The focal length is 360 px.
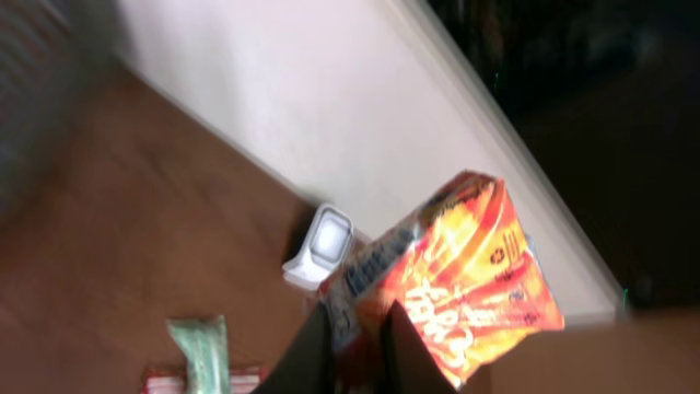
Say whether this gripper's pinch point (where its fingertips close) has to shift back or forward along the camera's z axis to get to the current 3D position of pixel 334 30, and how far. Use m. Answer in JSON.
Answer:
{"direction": "forward", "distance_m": 0.341}

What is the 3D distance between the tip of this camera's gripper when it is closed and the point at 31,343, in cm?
44.0

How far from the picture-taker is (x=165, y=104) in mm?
545

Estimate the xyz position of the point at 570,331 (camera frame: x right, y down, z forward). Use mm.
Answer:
(630, 386, 1019)

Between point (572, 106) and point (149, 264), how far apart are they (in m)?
0.729

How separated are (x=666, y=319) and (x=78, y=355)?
122.0 cm

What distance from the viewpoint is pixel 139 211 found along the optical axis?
1.557 ft

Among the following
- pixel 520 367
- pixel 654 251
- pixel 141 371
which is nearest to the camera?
pixel 141 371

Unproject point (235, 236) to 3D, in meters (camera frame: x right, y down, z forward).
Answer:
(-0.188, 0.063, 0.571)

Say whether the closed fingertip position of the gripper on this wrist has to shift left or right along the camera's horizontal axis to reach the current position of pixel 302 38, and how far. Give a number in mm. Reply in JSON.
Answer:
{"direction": "left", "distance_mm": 63}

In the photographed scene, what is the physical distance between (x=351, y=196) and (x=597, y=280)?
2.085ft

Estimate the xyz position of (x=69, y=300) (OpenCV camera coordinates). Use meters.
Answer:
(-0.318, 0.115, 0.394)

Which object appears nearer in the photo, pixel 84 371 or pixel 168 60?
pixel 84 371

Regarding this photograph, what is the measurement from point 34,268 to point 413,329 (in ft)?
1.555

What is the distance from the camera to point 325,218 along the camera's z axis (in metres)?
0.615

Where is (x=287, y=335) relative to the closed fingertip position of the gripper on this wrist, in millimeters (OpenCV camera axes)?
(-108, 196, 495)

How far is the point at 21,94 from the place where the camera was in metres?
0.415

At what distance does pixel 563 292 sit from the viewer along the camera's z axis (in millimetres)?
880

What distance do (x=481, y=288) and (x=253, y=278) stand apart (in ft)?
1.740

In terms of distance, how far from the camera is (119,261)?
17.36 inches

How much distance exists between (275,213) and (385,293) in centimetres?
58.3

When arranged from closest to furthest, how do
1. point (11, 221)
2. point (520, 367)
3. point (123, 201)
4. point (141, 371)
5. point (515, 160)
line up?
point (11, 221) < point (141, 371) < point (123, 201) < point (515, 160) < point (520, 367)

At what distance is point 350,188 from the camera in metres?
0.674

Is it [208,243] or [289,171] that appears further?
[289,171]

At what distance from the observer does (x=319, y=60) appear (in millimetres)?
471

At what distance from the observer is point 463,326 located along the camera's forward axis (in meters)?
0.093
